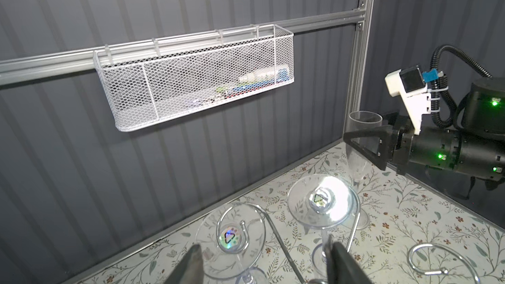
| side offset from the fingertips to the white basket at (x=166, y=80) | Left: 17 centimetres. |
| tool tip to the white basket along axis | 34 centimetres. |
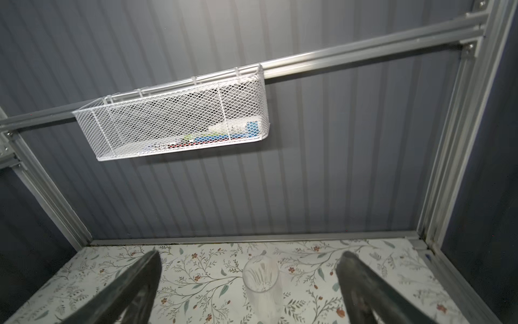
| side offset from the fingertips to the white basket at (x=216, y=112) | Left: 6 centimetres. |
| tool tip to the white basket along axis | 29 centimetres. |
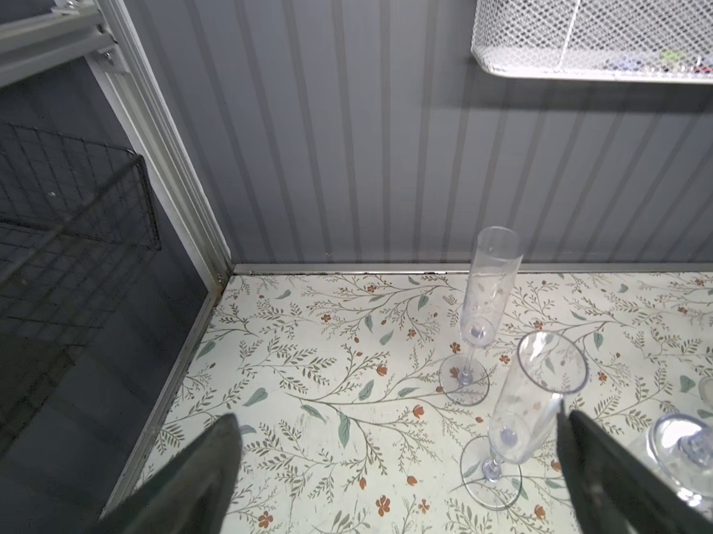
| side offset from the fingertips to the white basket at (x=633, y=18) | Right: 22 centimetres. |
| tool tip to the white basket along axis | 29 centimetres. |
